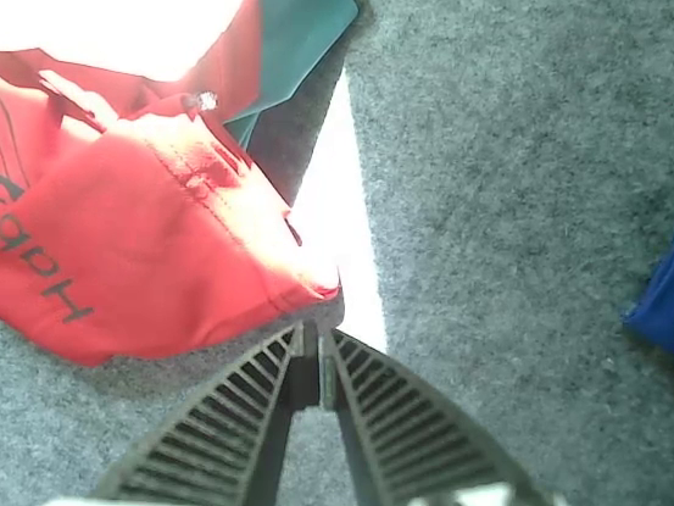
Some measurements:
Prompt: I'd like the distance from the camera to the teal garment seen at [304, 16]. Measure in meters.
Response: The teal garment seen at [304, 16] sits about 0.227 m away.

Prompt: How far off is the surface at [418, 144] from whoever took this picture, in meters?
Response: Roughly 0.251 m from the viewpoint.

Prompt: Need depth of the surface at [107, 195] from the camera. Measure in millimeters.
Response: The depth is 193 mm.

